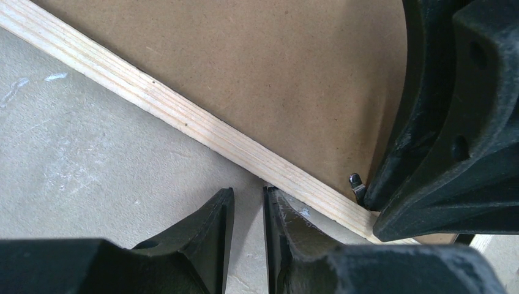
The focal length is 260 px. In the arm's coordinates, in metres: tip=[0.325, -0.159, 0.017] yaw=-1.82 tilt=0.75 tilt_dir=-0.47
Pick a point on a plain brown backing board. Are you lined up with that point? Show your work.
Plain brown backing board: pixel (289, 65)
Going straight down, the gripper lands at: (247, 191)
Gap right in the picture: about 0.021 m
Gap up in the picture: about 0.071 m
Picture right, in the arm's axes = (cos(yaw), sin(yaw)) = (cos(-1.82), sin(-1.82)) = (-0.247, -0.969)
Picture up, in the arm's axes = (-sin(yaw), cos(yaw)) = (0.969, -0.247)
Move = gap right * picture right + gap up * picture up = 0.021 * (-0.247, -0.969) + 0.071 * (0.969, -0.247) = (0.064, -0.038) m
Target = tip + move = (0.325, -0.159) + (0.064, -0.038) = (0.389, -0.197) m
Length of the move = sqrt(0.064^2 + (-0.038)^2) = 0.074 m
Lined up (within 0.02 m)? 0.074 >= 0.02, so no
